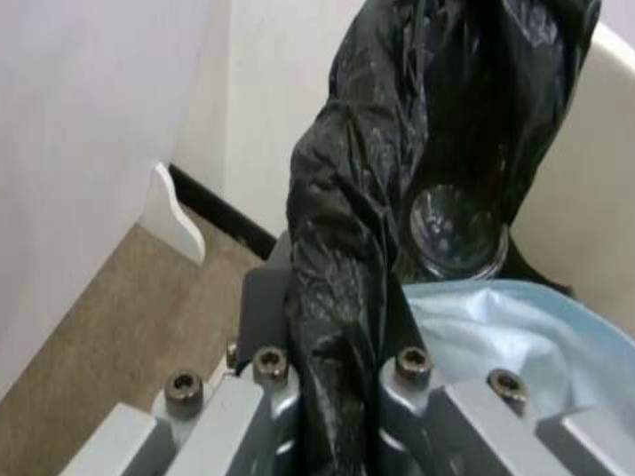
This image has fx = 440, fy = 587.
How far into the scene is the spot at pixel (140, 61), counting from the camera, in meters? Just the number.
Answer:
0.528
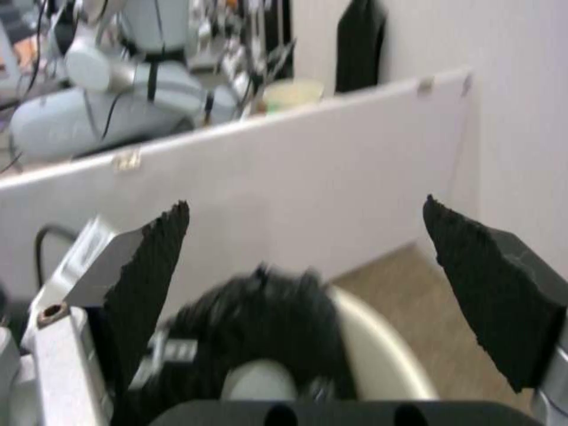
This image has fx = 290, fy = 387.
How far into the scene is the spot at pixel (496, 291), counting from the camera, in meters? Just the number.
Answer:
0.090
